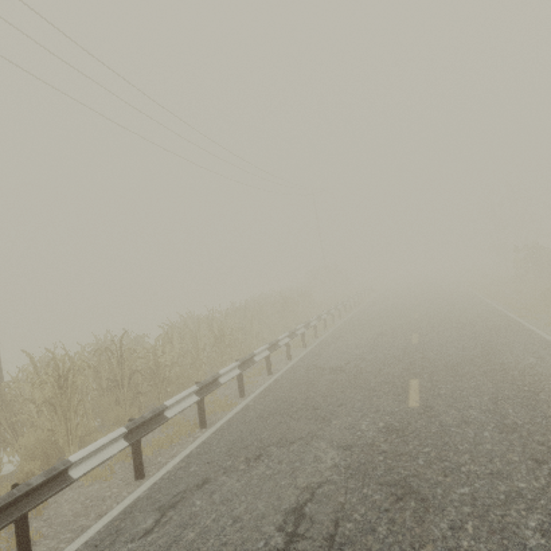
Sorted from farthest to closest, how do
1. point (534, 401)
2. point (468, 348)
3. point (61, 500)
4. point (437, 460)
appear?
point (468, 348)
point (534, 401)
point (61, 500)
point (437, 460)

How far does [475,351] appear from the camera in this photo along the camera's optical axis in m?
11.0

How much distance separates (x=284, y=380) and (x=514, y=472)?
657 cm

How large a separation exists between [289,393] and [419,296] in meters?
21.4

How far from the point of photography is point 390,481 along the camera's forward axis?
504 centimetres

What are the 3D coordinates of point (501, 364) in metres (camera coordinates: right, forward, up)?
(5.04, 9.45, -2.00)

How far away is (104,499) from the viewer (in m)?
6.26

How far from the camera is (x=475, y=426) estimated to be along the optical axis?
627cm

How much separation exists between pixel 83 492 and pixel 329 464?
374 cm

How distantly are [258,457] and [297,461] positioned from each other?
68cm

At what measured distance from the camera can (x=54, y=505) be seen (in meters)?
6.30

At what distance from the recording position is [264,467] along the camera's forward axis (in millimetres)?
6005

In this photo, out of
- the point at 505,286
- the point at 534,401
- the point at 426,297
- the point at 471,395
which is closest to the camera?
the point at 534,401

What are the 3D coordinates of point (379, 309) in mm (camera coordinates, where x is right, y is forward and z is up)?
(5914, 24111, -1984)

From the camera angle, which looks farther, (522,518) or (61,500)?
(61,500)

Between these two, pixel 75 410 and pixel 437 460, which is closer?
pixel 437 460

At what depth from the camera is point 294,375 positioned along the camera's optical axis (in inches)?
445

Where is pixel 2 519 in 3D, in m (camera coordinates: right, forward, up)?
(-2.66, 4.37, -2.39)

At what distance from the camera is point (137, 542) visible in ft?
15.4

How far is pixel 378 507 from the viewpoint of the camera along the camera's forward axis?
4558 mm

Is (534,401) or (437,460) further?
(534,401)

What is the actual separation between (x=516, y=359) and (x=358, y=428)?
519 cm
